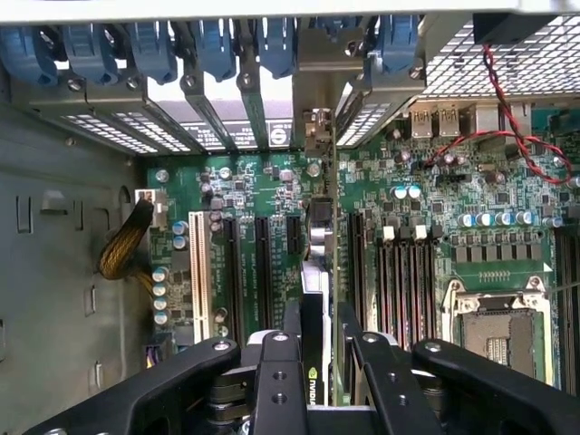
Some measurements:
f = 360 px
Input: Give an estimate of the distance between pixel (478, 324) and the motherboard at (425, 227).
A) 5in B) 3in
Output: B
Input: What's the depth of the motherboard at (425, 227) in this frame?
A) 18in B) 4in C) 9in
Output: C
Input: Taking 10in as the threshold, is pixel (290, 108) beyond it from the camera?
A) No B) Yes
Output: A
Input: Camera-to-processor socket at (498, 331) range?
A) 4in B) 9in
Output: B
Input: How far apart, point to point, are pixel (401, 243) and pixel (372, 122)?
A) 2in B) 4in C) 8in
Output: B
